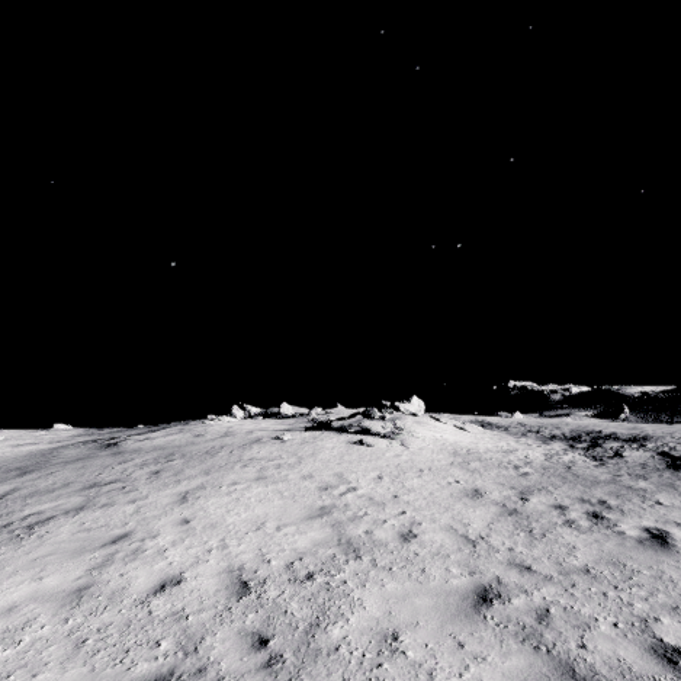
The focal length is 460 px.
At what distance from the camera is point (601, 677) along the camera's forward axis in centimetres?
438

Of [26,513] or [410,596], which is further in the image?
[26,513]

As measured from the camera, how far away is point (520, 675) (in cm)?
439

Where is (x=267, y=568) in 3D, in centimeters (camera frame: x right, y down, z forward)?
(-110, 345, 682)

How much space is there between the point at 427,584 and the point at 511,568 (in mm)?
1447

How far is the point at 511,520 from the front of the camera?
9.41 meters

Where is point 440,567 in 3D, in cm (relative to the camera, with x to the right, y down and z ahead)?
(149, 346, 704)

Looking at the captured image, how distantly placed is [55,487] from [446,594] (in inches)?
384

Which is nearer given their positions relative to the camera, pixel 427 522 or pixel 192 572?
pixel 192 572

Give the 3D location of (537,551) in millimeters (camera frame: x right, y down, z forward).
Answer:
(3184, 3468, 7679)

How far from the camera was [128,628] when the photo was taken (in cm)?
520

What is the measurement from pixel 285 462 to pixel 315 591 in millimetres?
7202

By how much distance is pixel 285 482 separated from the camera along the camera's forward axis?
11.4 metres

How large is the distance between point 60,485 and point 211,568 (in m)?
6.72

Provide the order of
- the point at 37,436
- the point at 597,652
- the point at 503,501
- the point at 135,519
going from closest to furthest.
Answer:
the point at 597,652 < the point at 135,519 < the point at 503,501 < the point at 37,436

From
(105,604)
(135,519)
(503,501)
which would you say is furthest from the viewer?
(503,501)

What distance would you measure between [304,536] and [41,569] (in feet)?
13.4

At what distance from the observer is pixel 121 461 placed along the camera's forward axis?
13.8 meters

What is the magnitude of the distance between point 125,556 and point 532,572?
20.1 ft

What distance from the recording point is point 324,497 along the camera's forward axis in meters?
10.5

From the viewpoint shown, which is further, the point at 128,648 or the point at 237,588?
the point at 237,588

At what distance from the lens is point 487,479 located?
1300 cm

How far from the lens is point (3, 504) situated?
973 centimetres
